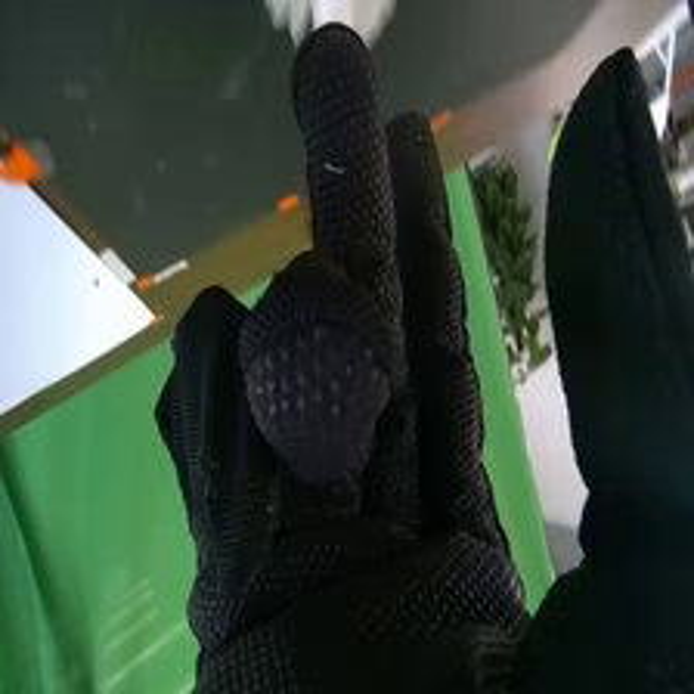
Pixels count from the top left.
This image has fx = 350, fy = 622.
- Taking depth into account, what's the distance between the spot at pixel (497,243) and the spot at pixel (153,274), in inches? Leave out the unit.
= 129.8
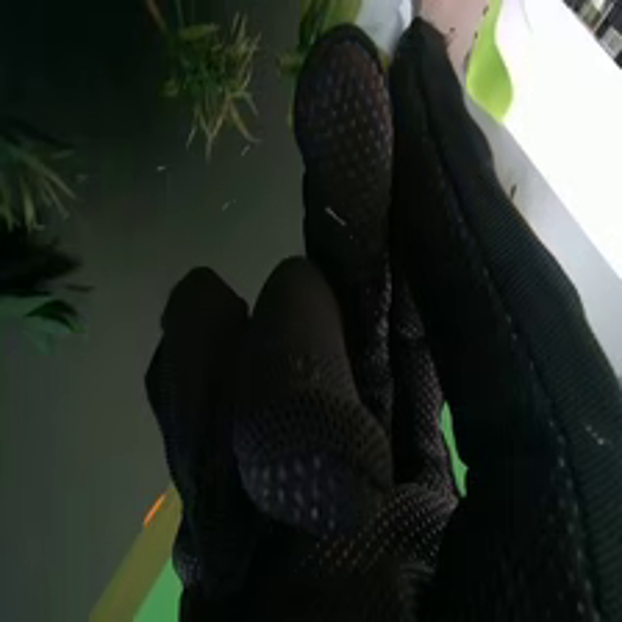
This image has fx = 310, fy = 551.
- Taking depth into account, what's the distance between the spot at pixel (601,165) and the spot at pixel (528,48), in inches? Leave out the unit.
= 30.5
